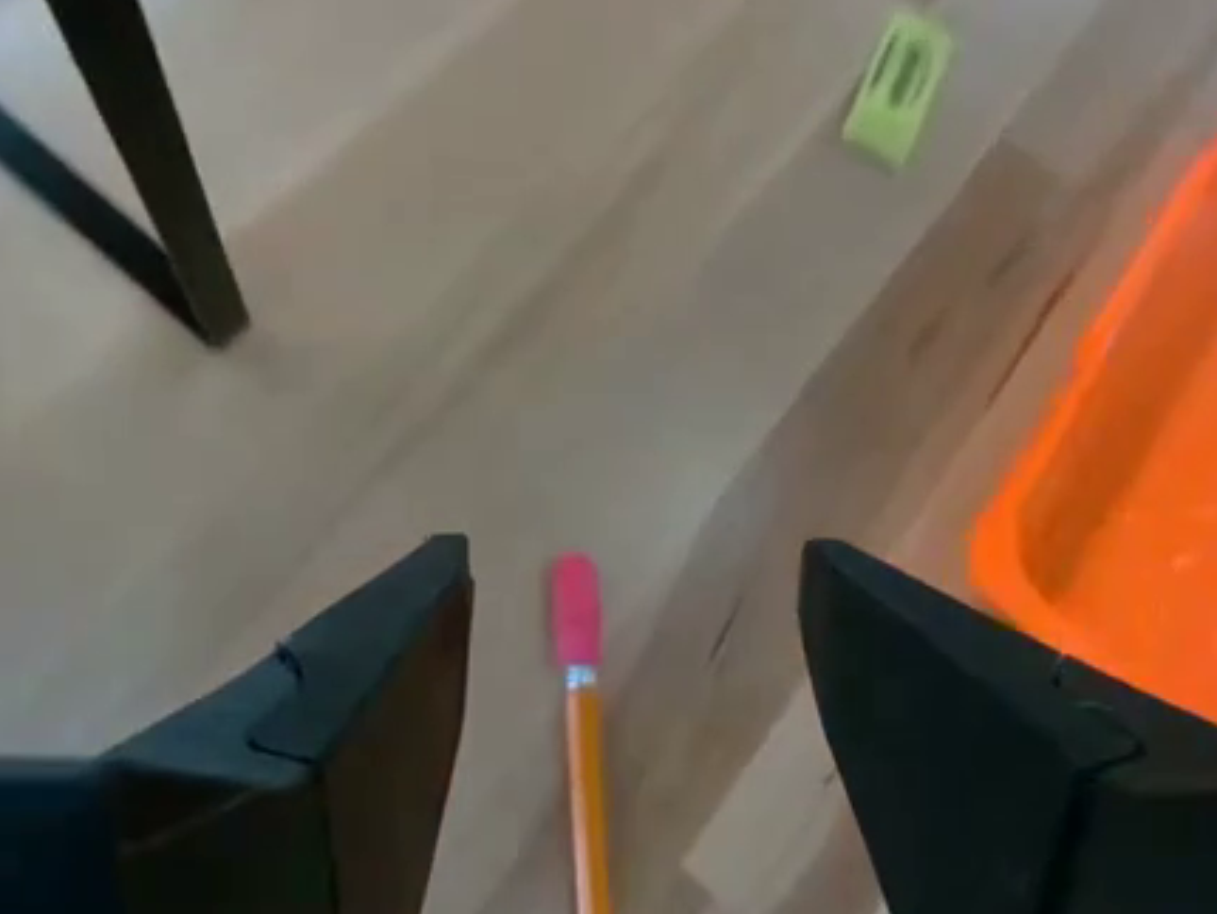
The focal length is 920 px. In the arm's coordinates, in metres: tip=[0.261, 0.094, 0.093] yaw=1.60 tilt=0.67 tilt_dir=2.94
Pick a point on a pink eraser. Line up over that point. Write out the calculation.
Pink eraser: at (575, 609)
Where the gripper would land: (532, 646)
Offset right in the picture ≈ 0.010 m
Offset up in the picture ≈ 0.008 m
Picture right, in the arm's axes = (cos(yaw), sin(yaw)) = (cos(1.60), sin(1.60)) = (-0.029, 1.000)
Picture up, in the arm's axes = (-sin(yaw), cos(yaw)) = (-1.000, -0.029)
Move = offset right × picture right + offset up × picture up = 0.010 × (-0.029, 1.000) + 0.008 × (-1.000, -0.029) = (-0.008, 0.010) m
Goal = tip + move = (0.261, 0.094) + (-0.008, 0.010) = (0.253, 0.104) m
Distance to move = √((-0.008)² + 0.010²) = 0.013 m
Lined up before moving (within 0.02 m)? 0.013 < 0.02, so yes
